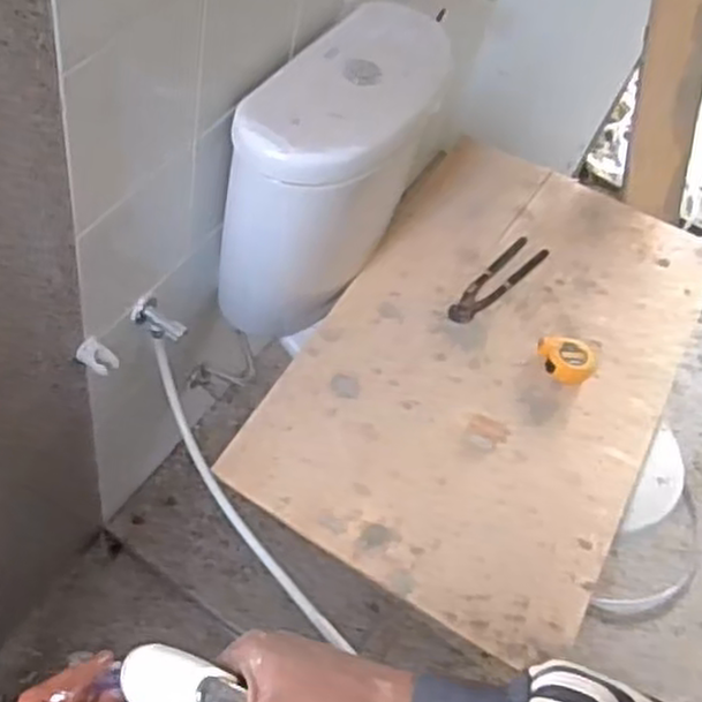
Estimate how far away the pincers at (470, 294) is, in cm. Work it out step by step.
Endpoints: (458, 323), (542, 249)
True size ≈ 17.1 cm
Size in pixels = sqrt((542 - 458)^2 + (323 - 249)^2) = 112 px
Focal length ≈ 820 px
Distance = focal length * true size / size in pixels = 820 * 17.1 / 112 = 125.2 cm
